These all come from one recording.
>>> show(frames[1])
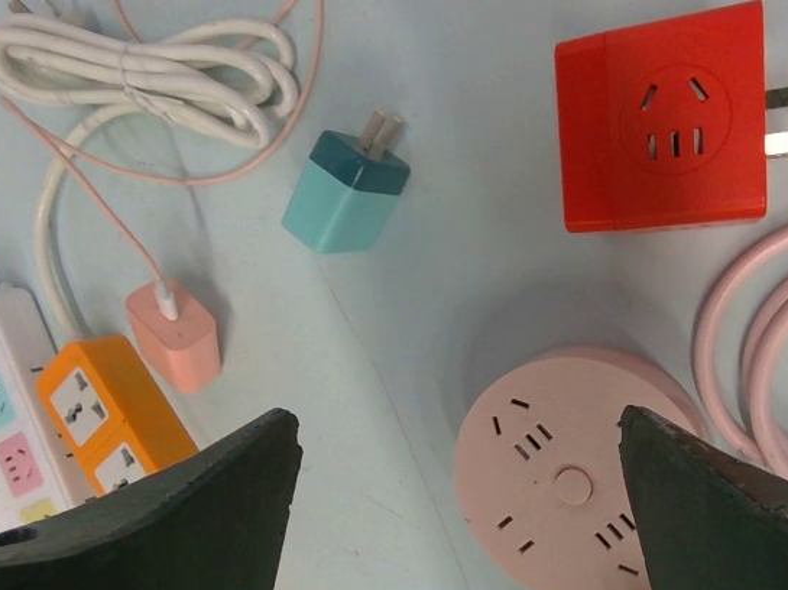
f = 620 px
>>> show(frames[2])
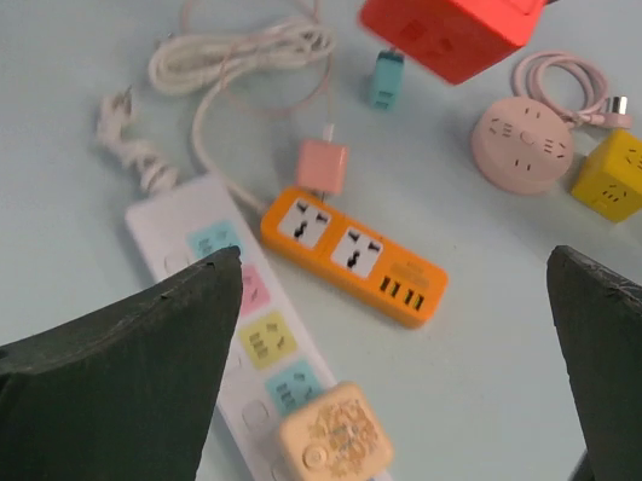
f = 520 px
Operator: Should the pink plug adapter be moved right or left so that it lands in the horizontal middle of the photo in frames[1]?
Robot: right
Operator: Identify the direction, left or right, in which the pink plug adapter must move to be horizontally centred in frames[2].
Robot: left
